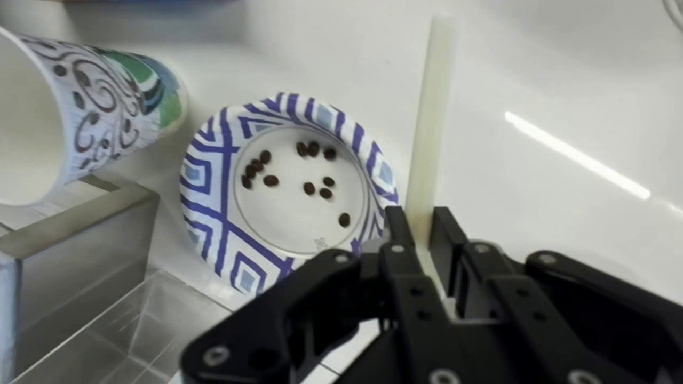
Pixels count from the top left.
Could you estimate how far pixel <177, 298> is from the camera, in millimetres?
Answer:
Around 340 mm
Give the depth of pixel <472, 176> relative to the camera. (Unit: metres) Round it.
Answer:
Around 0.26 m
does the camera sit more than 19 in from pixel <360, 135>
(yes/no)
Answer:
No
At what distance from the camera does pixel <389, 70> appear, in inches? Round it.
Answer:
Around 10 in
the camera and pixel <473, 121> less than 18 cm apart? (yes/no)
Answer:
No
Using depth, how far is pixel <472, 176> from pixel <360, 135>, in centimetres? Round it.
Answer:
Around 8 cm
